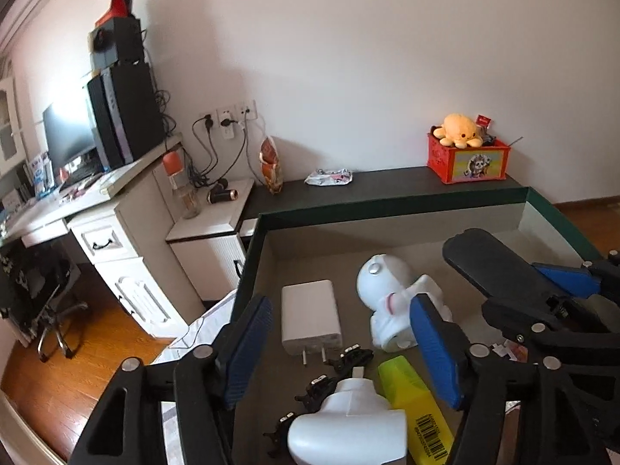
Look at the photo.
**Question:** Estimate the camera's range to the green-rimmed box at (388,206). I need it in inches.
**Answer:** About 9.1 inches.

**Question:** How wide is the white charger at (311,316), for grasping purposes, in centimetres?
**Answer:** About 4.0 centimetres.

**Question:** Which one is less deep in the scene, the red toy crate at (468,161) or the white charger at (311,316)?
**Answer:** The white charger.

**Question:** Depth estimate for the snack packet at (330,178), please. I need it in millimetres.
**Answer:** About 1092 millimetres.

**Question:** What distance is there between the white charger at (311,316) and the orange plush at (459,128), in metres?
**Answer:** About 0.986 metres.

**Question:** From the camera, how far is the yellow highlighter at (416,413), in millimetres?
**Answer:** About 115 millimetres.

